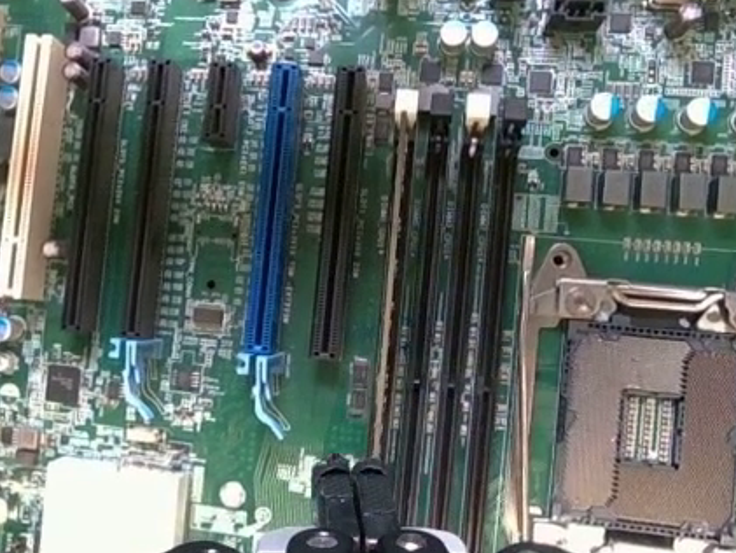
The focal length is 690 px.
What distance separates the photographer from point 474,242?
21.1 centimetres

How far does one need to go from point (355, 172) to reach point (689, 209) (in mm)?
96

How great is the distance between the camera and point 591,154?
214 millimetres

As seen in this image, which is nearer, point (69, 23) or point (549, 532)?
point (549, 532)

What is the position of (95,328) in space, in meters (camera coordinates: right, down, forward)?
(-0.089, 0.017, 0.216)

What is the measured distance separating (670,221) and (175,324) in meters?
0.154

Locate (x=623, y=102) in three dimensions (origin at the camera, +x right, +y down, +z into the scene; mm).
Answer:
(76, -52, 214)

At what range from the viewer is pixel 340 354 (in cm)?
20.9

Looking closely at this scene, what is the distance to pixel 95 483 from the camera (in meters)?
0.206

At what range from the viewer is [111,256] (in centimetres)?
21.8

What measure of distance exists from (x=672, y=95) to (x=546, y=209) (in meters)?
0.050

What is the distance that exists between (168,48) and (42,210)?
0.224 feet

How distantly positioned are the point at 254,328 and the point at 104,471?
0.067 metres

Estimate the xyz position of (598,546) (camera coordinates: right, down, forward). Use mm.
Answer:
(65, 77, 201)

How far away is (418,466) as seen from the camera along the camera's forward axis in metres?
0.207

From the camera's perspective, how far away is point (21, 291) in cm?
20.7

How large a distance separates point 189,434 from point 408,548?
0.395ft

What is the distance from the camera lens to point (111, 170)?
0.219m

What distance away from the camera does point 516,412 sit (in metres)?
0.207

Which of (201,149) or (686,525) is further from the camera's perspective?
(201,149)
